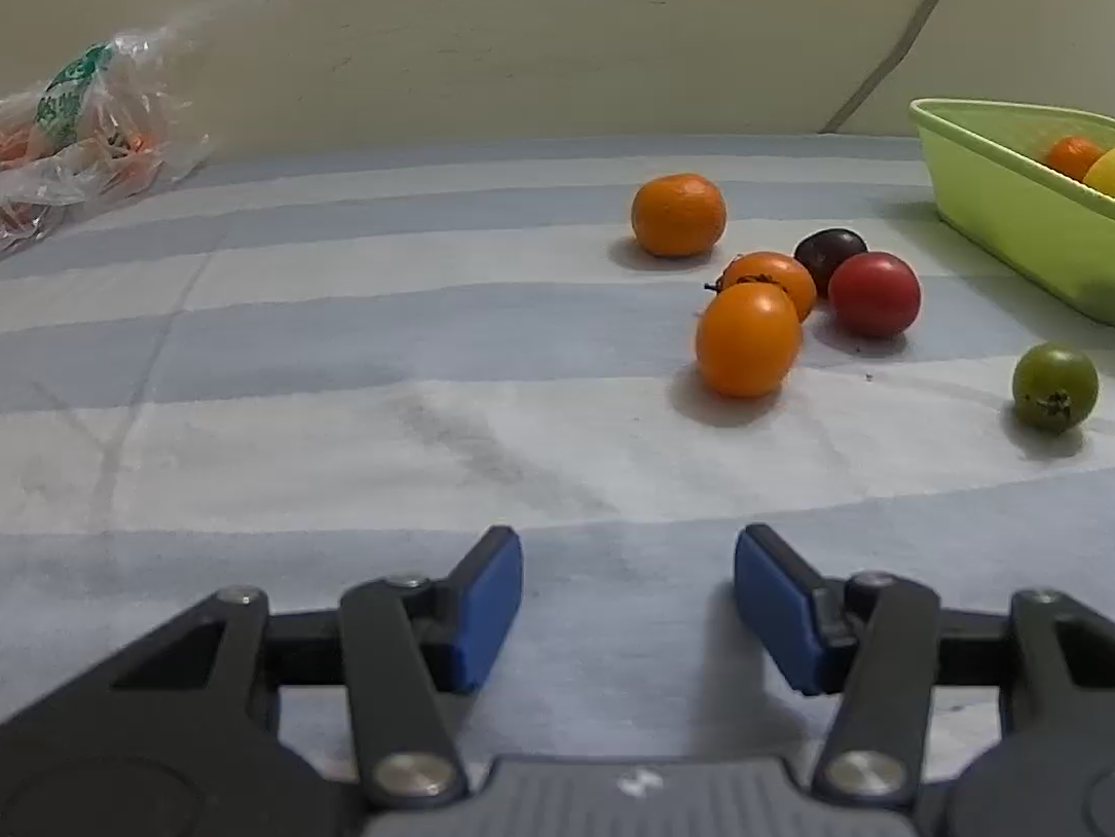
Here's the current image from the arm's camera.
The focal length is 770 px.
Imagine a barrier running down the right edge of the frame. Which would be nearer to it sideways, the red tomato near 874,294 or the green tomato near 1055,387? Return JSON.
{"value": "the green tomato"}
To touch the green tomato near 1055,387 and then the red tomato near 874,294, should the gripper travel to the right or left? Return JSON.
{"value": "left"}
